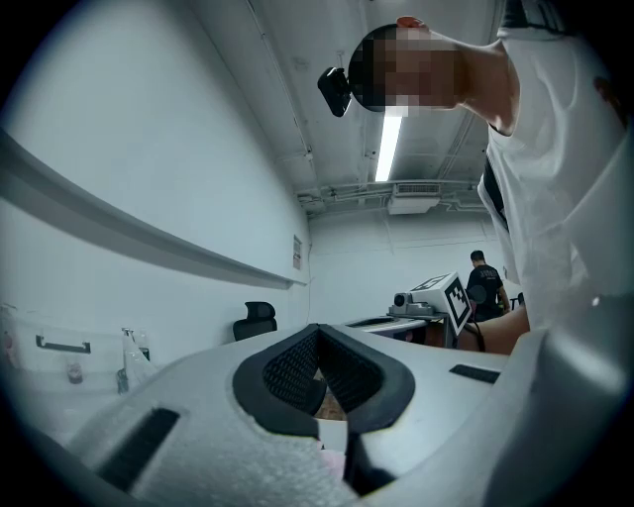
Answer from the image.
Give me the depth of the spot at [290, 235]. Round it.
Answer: 2.09 m
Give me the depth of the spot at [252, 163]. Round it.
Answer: 1.28 m
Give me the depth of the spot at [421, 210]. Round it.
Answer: 2.36 m
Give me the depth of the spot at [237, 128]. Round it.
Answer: 1.02 m
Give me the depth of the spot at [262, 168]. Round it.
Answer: 1.44 m
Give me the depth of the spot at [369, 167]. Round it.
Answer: 1.95 m
